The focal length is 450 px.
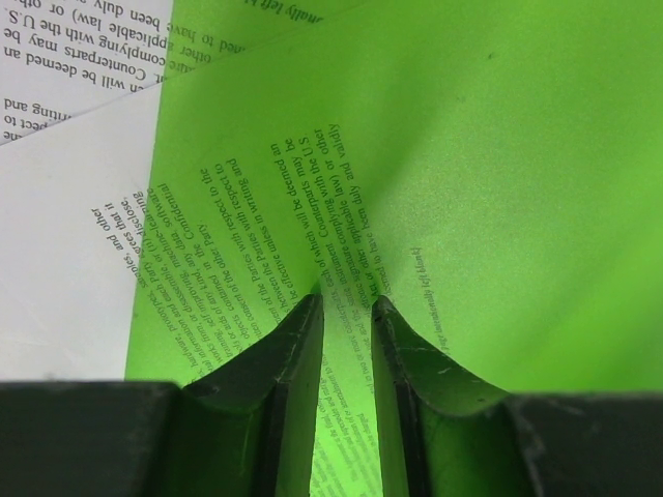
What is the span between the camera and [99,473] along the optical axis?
3.0 cm

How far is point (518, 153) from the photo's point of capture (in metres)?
0.131

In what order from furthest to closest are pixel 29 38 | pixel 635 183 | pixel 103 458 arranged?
1. pixel 635 183
2. pixel 29 38
3. pixel 103 458

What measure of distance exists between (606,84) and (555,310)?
7.7cm

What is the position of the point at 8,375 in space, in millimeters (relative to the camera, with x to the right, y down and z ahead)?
(-111, 44, 156)

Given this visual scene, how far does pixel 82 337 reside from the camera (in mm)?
151

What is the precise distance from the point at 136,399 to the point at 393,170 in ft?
0.355

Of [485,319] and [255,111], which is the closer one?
[255,111]

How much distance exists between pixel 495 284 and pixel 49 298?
5.75 inches

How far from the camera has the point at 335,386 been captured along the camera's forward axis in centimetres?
16.8

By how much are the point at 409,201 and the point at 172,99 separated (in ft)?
0.238

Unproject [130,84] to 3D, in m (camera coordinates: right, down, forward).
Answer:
(-0.052, -0.043, 0.117)

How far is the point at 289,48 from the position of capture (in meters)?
0.115

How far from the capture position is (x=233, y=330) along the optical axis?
154 mm

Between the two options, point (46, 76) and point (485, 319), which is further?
point (485, 319)

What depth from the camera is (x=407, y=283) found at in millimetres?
150

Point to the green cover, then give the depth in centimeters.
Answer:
(539, 155), 13.2 centimeters

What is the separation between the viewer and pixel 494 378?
17.1 cm
